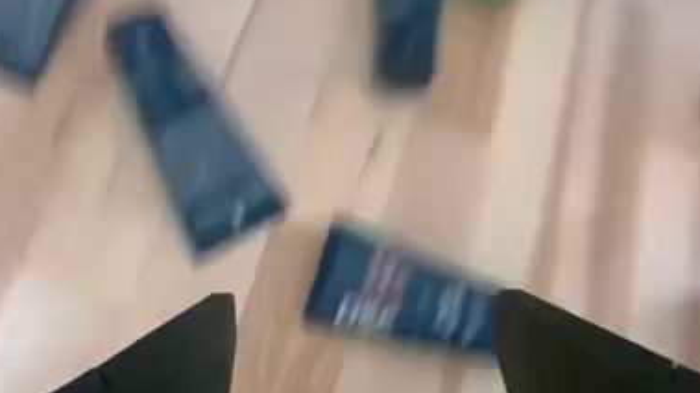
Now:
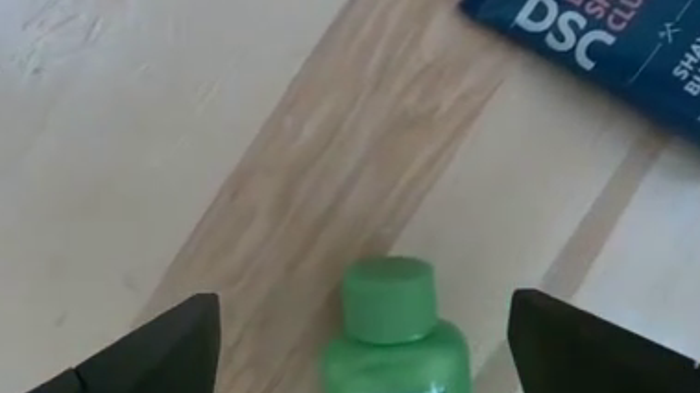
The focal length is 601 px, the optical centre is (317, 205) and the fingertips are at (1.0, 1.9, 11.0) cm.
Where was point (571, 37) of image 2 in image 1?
[375, 312]
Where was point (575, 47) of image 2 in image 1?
[379, 316]
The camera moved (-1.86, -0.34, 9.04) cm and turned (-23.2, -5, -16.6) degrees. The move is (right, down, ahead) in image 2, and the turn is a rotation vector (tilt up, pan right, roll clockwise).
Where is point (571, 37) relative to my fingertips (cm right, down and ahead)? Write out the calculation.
In image 1: (375, 312)
Lens distortion: small
Without the rotation = (375, 312) rotated by (23.2, 5, 16.6) degrees = (431, 89)
Disparity in x = 431 - 571 = -140 px
Pixels from centre = 431 - 317 = 114 px
Depth = (focal length · move right - pixels from centre · move ahead) / disparity = (601 · (-1.86) - 114 · 9.04) / (-140) = (-1117.86 - 1030.56) / (-140) = -2148.42 / (-140) = 15.3 cm
Right of the camera = (x - centre x) · depth / focal length = (571 - 317) · 15.3 / 601 = 6.5 cm
Down from the camera = (y - centre y) · depth / focal length = (37 - 205) · 15.3 / 601 = -4.3 cm
Offset = (right, down, depth) - fingertips = (6.5, -4.3, 15.3) - (1.0, 1.9, 11.0) = (5.5, -6.2, 4.3) cm
Would closing now pinch that exact spot? no
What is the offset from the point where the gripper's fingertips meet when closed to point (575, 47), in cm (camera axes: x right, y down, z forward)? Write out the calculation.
In image 1: (379, 316)
Lens distortion: small
Without the rotation = (379, 316) rotated by (23.2, 5, 16.6) degrees = (434, 94)
Disparity in x = 434 - 575 = -141 px
Pixels from centre = 434 - 317 = 117 px
Depth = (focal length · move right - pixels from centre · move ahead) / disparity = (601 · (-1.86) - 117 · 9.04) / (-141) = (-1117.86 - 1057.68) / (-141) = -2175.54 / (-141) = 15.4 cm
Right of the camera = (x - centre x) · depth / focal length = (575 - 317) · 15.4 / 601 = 6.6 cm
Down from the camera = (y - centre y) · depth / focal length = (47 - 205) · 15.4 / 601 = -4.0 cm
Offset = (right, down, depth) - fingertips = (6.6, -4.0, 15.4) - (1.0, 1.9, 11.0) = (5.6, -5.9, 4.4) cm
Would closing now pinch that exact spot? no
